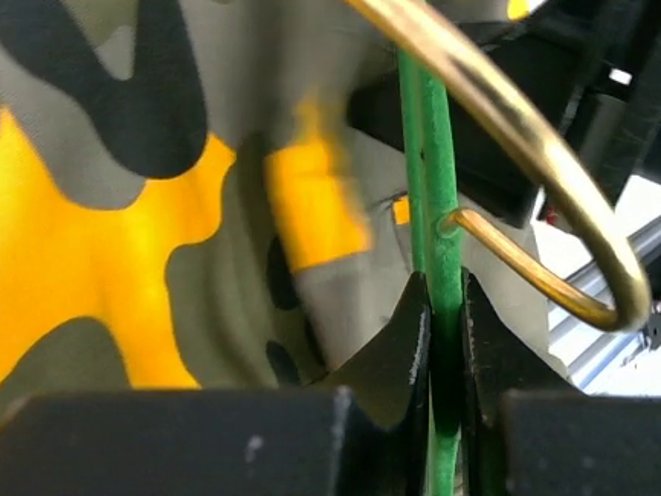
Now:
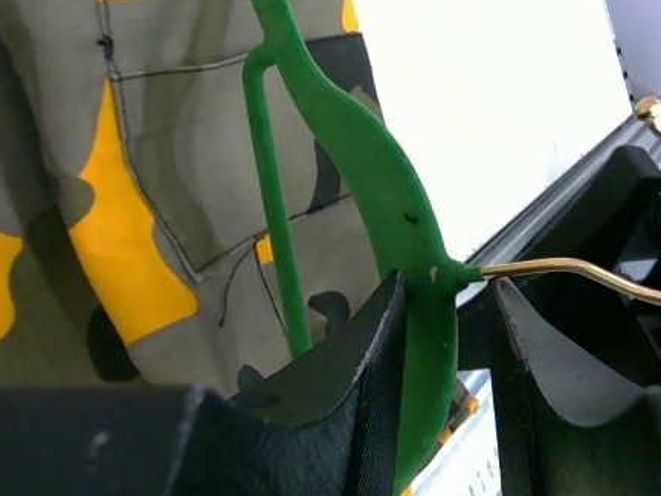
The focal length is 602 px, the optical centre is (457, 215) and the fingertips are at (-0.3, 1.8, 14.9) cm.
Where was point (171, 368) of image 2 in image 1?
[335, 298]
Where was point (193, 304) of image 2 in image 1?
[363, 241]
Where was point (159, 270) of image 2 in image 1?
[341, 207]
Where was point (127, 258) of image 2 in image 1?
[316, 192]
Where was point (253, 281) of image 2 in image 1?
[390, 237]
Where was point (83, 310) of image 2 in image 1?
[266, 233]
